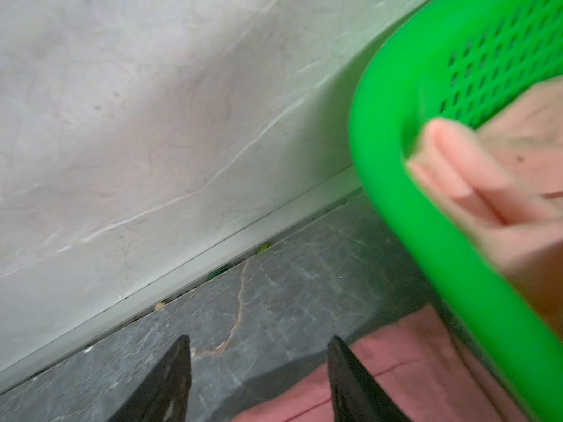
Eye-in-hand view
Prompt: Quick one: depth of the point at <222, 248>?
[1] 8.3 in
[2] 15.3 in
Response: 1

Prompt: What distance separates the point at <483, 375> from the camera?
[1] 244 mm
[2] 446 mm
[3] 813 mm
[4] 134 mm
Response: 4

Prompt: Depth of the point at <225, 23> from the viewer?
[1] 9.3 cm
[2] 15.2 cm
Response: 1

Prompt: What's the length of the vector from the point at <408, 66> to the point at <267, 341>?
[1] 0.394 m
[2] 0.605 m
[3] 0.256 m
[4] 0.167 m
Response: 4

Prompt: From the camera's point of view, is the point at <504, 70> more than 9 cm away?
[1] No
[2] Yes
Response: 2

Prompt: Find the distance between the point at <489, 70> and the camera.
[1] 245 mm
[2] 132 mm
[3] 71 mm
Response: 2

